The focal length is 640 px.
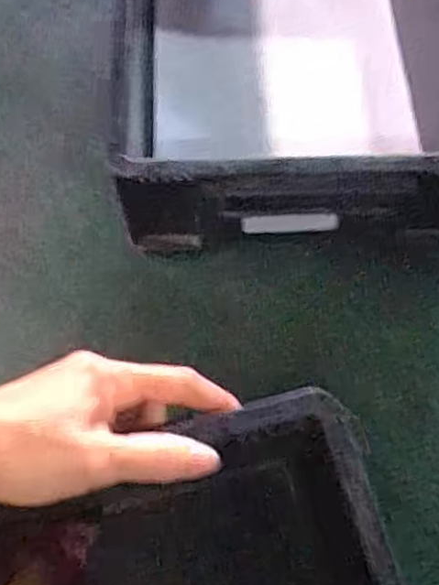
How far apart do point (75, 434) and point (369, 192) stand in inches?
8.85

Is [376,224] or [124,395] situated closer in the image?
[124,395]

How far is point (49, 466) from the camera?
28.3 cm

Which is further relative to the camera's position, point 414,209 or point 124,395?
point 414,209

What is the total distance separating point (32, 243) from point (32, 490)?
0.237 m

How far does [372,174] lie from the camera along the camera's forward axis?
376 millimetres

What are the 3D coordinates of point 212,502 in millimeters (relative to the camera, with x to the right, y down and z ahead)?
(-5, 125, 397)

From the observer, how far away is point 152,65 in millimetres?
530

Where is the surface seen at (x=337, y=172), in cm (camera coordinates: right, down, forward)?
(6.9, -7.1, 37.5)

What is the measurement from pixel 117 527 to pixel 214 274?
0.178 metres

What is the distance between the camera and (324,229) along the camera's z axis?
1.497 ft

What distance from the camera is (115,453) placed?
28.8 cm

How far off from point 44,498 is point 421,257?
11.88 inches

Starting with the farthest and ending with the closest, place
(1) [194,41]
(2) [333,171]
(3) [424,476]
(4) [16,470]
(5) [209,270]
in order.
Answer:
(1) [194,41] > (5) [209,270] > (3) [424,476] > (2) [333,171] > (4) [16,470]

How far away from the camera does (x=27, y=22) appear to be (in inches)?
22.10

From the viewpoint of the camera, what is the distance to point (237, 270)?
463 mm

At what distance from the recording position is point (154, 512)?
0.392 m

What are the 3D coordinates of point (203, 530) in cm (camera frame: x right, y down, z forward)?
(-1.0, 14.1, 39.3)

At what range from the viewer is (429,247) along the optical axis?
1.511ft

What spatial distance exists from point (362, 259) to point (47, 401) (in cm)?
25.2

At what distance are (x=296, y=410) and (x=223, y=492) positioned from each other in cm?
10.9

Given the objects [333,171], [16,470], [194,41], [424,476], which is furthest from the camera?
[194,41]

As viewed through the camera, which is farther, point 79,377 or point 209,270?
point 209,270
